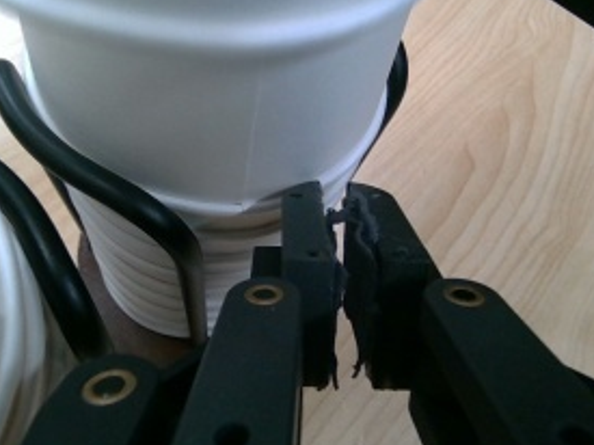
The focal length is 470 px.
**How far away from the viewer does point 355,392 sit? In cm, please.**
Somewhere near 20.9 centimetres.

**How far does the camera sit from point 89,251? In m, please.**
That's 0.204 metres.

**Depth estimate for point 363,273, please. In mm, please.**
Depth: 89 millimetres.

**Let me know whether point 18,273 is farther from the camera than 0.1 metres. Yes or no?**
no

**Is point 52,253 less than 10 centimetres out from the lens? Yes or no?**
yes

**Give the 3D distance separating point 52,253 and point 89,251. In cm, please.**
They're about 13.1 centimetres apart.

